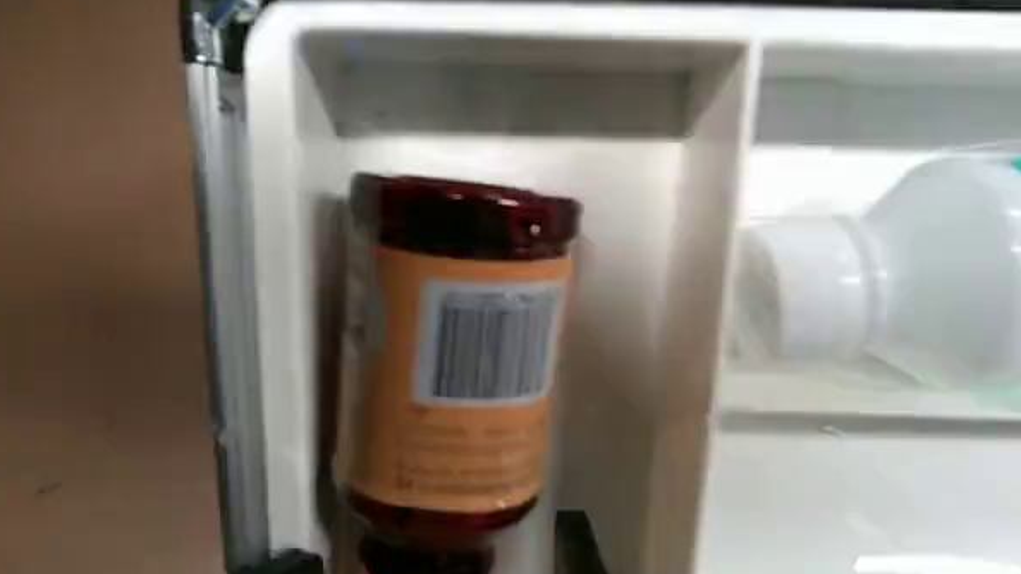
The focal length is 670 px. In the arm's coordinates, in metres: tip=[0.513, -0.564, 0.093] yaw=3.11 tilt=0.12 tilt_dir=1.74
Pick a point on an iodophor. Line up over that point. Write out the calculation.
Iodophor: pixel (458, 366)
Going straight down, the gripper lands at: (442, 540)
Gap right in the picture ≈ 0.005 m
Gap up in the picture ≈ 0.051 m
Picture right, in the arm's axes = (cos(yaw), sin(yaw)) = (cos(3.11), sin(3.11)) = (-1.000, 0.032)
Picture up, in the arm's axes = (-sin(yaw), cos(yaw)) = (-0.032, -1.000)
Move = gap right × picture right + gap up × picture up = 0.005 × (-1.000, 0.032) + 0.051 × (-0.032, -1.000) = (-0.007, -0.051) m
New position = tip + move = (0.513, -0.564) + (-0.007, -0.051) = (0.506, -0.615) m
Length of the move = √((-0.007)² + (-0.051)²) = 0.051 m
Already lined up (within 0.02 m)? 0.051 ≥ 0.02, so no
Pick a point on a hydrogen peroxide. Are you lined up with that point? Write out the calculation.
Hydrogen peroxide: pixel (932, 272)
Going straight down, the gripper lands at: (442, 540)
Gap right in the picture ≈ 0.090 m
Gap up in the picture ≈ 0.066 m
Picture right, in the arm's axes = (cos(yaw), sin(yaw)) = (cos(3.11), sin(3.11)) = (-1.000, 0.032)
Picture up, in the arm's axes = (-sin(yaw), cos(yaw)) = (-0.032, -1.000)
Move = gap right × picture right + gap up × picture up = 0.090 × (-1.000, 0.032) + 0.066 × (-0.032, -1.000) = (-0.092, -0.063) m
New position = tip + move = (0.513, -0.564) + (-0.092, -0.063) = (0.421, -0.627) m
Length of the move = √((-0.092)² + (-0.063)²) = 0.112 m
Lined up (within 0.02 m)? 0.112 ≥ 0.02, so no
